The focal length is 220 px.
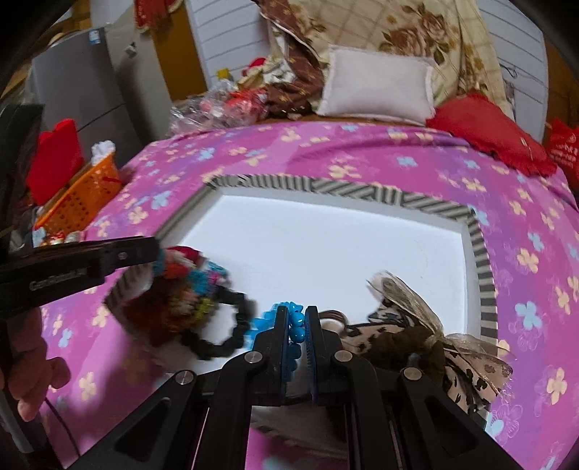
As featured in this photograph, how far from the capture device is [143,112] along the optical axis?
3.782 feet

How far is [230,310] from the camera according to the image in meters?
0.19

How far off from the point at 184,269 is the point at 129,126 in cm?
144.4

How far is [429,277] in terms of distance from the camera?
0.562 ft

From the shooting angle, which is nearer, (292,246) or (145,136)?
(292,246)

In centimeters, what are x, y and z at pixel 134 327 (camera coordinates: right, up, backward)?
(-15.6, -7.0, -17.4)

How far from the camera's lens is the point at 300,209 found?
0.843 ft

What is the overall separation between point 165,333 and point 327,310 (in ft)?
0.47

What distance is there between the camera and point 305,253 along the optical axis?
21.3 centimetres

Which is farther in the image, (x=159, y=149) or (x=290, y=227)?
(x=159, y=149)

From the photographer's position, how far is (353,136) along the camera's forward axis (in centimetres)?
36.4

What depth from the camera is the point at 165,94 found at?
1000 millimetres

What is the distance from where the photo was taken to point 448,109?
43.8 cm

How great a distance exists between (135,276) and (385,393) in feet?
0.83

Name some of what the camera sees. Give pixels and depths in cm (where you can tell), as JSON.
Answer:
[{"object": "blue bead bracelet", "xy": [295, 321]}, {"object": "black scrunchie", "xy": [220, 340], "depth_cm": 16.8}, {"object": "leopard-print bow", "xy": [405, 314], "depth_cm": 13.7}, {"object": "orange basket", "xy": [86, 199]}]

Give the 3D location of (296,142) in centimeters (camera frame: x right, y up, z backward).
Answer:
(1.0, 23.2, -41.3)

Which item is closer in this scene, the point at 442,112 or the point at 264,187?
the point at 264,187

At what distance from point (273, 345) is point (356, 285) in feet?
0.37
